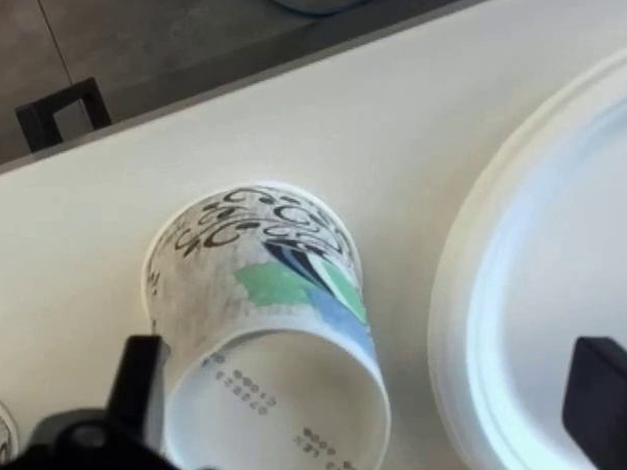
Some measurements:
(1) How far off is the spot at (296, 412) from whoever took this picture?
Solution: Approx. 0.195m.
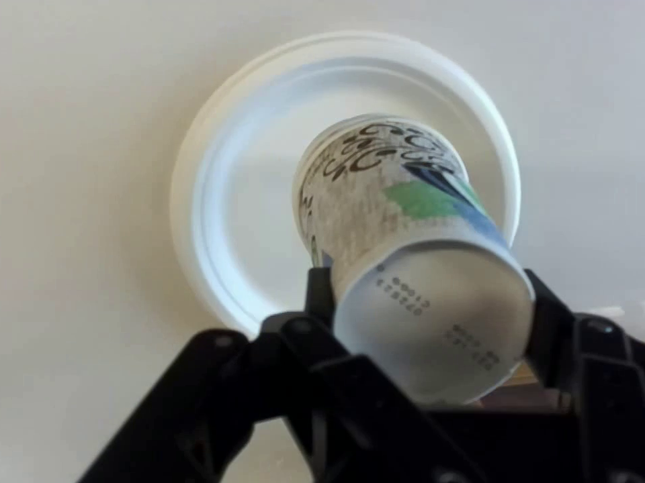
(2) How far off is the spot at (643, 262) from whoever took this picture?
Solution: Approx. 0.364m.
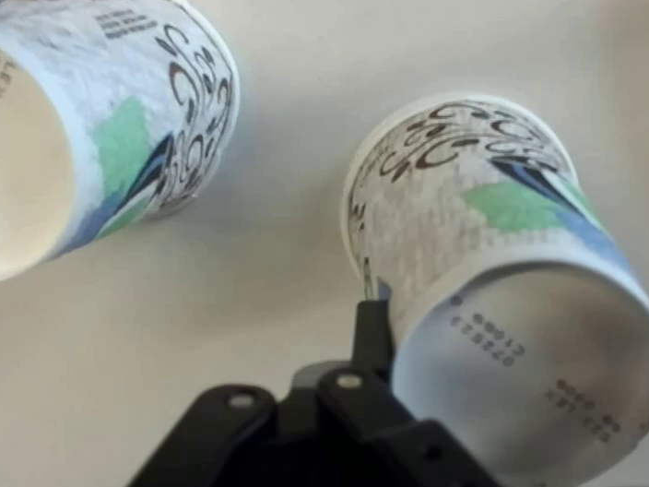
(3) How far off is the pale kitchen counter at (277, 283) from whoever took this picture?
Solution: Approx. 0.283m.
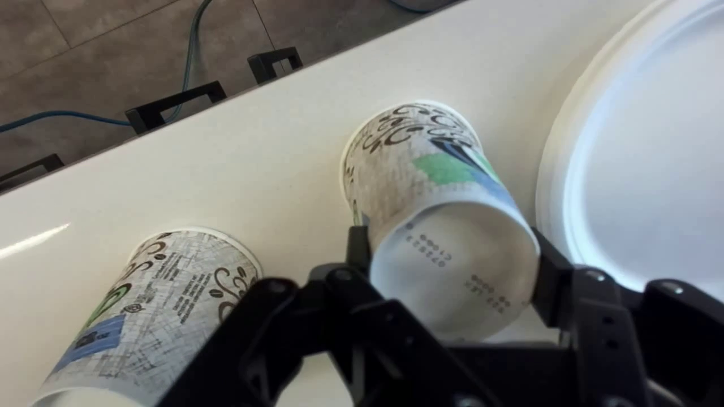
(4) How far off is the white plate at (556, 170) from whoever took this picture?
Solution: Approx. 0.234m.
